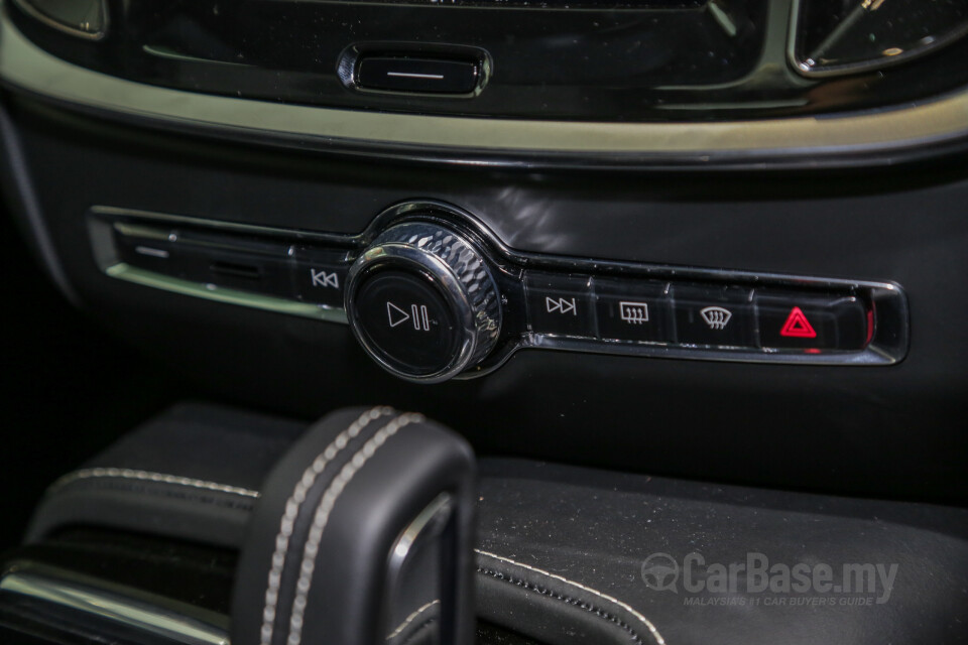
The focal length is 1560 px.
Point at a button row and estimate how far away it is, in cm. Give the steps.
Location: (695, 313)
Opposite edges: (528, 301), (873, 323)
Size in pixels = √((873 − 528)² + (323 − 301)²) = 346 px
Physical size ≈ 8.2 cm
Depth = focal length × physical size / size in pixels = 1560 × 8.2 / 346 = 37.0 cm
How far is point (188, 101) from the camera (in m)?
0.407
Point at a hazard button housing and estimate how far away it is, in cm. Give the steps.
Location: (813, 321)
Opposite edges: (757, 316), (872, 327)
Size in pixels = √((872 − 757)² + (327 − 316)²) = 116 px
Physical size ≈ 2.7 cm
Depth = focal length × physical size / size in pixels = 1560 × 2.7 / 116 = 36.3 cm
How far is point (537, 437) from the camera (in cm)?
41.6
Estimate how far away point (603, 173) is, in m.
0.364
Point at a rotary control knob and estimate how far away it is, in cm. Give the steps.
Location: (422, 302)
Opposite edges: (380, 234), (465, 369)
Size in pixels = √((465 − 380)² + (369 − 234)²) = 160 px
Physical size ≈ 3.9 cm
Depth = focal length × physical size / size in pixels = 1560 × 3.9 / 160 = 38.0 cm
